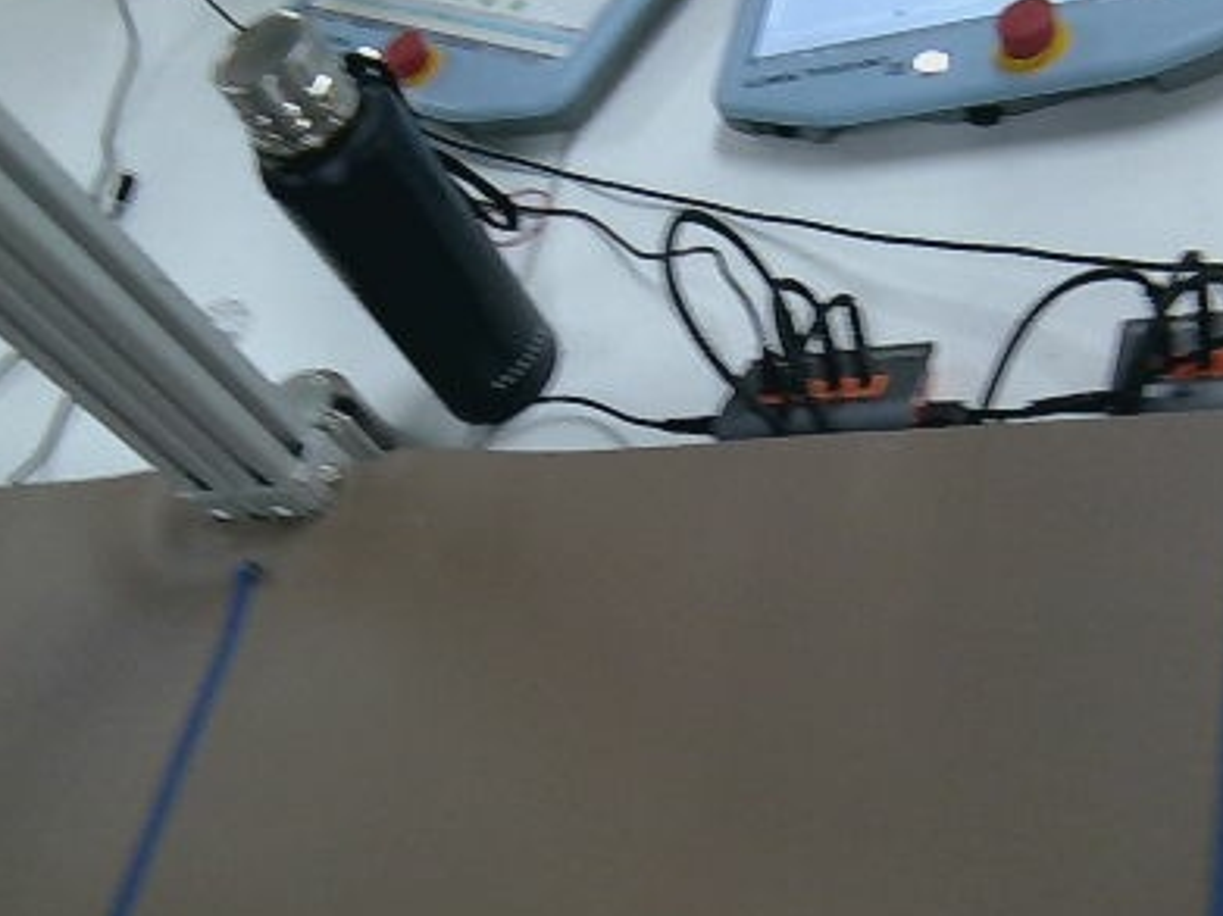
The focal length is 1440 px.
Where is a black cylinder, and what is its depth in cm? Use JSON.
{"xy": [389, 211], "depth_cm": 57.2}
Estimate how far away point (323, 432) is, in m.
0.584
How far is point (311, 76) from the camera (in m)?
0.546
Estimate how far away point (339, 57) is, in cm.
56.2
